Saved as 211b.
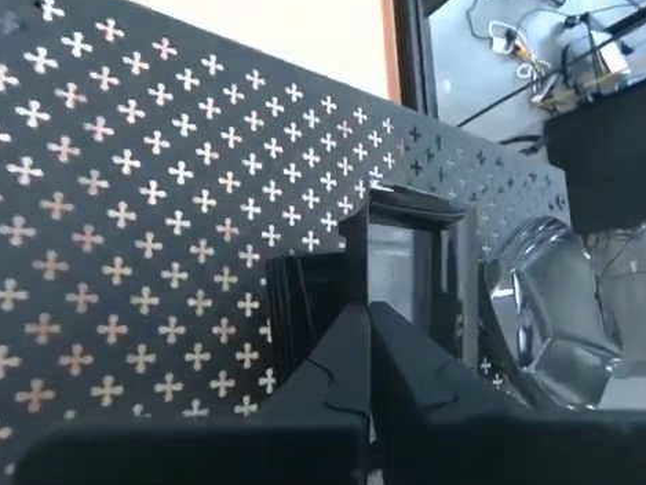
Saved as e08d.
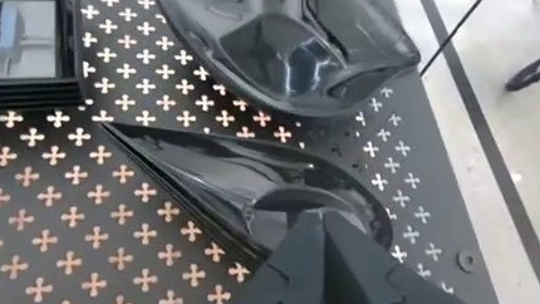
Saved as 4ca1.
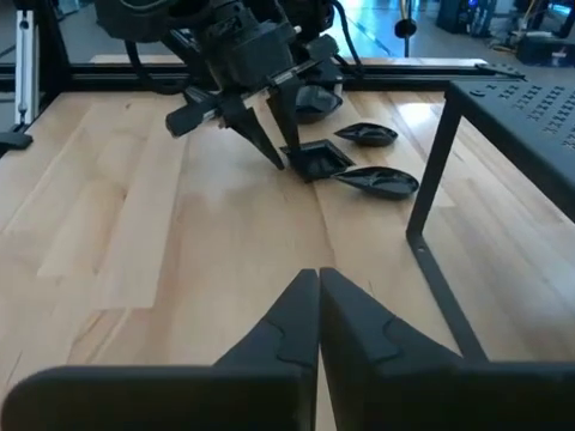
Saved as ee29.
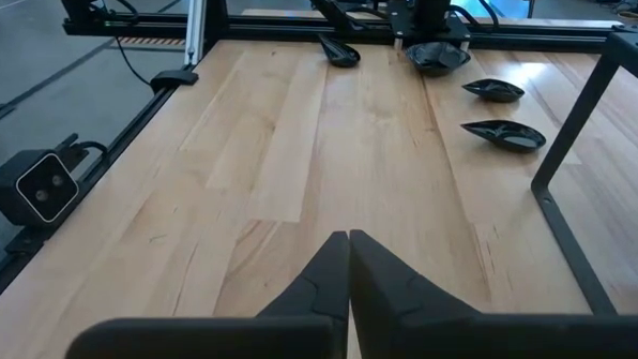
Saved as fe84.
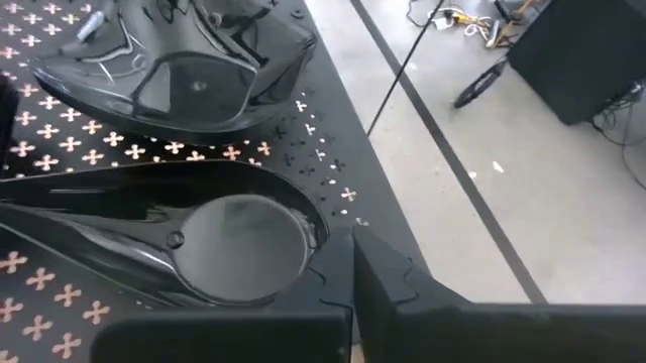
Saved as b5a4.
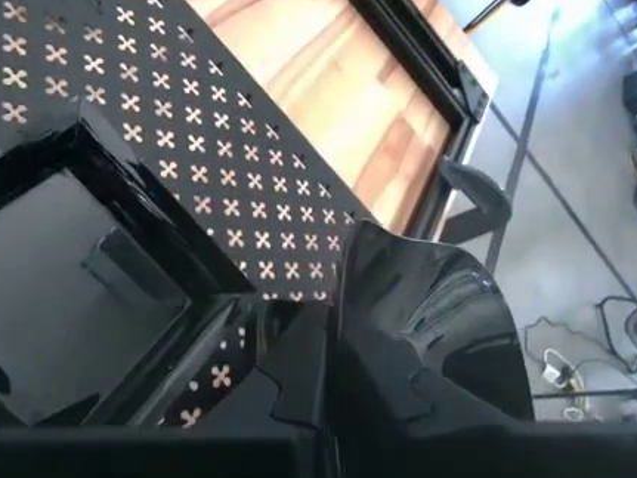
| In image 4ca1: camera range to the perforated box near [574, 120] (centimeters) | 21.8 |
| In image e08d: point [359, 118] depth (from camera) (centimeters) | 19.0 |
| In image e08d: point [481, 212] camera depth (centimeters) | 132.0 |
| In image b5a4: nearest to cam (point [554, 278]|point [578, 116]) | point [554, 278] |
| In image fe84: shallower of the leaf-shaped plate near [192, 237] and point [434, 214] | leaf-shaped plate near [192, 237] |
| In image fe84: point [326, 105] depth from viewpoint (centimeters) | 18.0 |
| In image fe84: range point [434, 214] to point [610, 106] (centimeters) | 138.3 |
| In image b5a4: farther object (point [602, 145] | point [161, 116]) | point [602, 145] |
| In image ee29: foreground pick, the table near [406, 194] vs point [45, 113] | table near [406, 194] |
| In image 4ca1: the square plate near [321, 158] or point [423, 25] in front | square plate near [321, 158] |
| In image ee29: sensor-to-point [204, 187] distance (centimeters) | 31.8 |
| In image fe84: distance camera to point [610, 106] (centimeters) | 182.6 |
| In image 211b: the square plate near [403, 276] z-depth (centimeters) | 14.0 |
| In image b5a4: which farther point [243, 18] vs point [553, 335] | point [553, 335] |
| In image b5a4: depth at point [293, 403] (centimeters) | 6.3 |
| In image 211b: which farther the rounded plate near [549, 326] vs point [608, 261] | point [608, 261] |
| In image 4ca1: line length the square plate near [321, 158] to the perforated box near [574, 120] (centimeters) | 23.8 |
